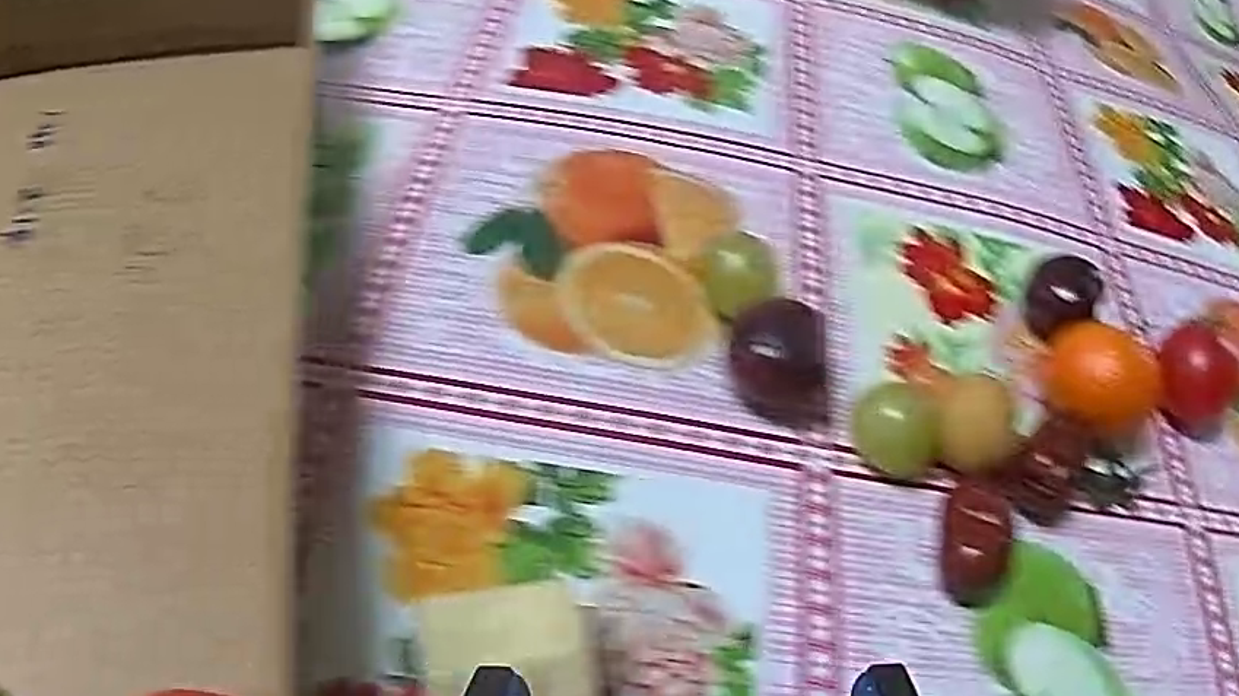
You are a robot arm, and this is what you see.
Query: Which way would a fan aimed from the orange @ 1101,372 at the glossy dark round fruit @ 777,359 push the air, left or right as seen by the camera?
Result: Left
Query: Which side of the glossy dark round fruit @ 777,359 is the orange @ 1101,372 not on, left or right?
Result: Left
